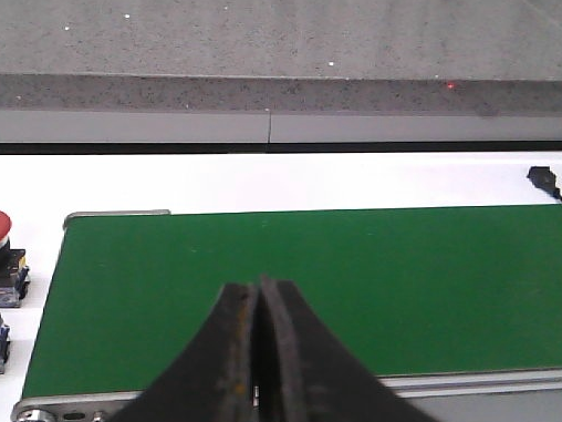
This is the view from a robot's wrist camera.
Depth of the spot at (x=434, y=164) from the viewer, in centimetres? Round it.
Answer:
62
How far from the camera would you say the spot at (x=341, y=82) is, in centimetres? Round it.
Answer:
56
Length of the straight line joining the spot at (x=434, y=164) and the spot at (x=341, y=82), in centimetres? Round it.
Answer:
15
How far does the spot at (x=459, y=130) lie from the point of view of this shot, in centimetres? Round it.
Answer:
63
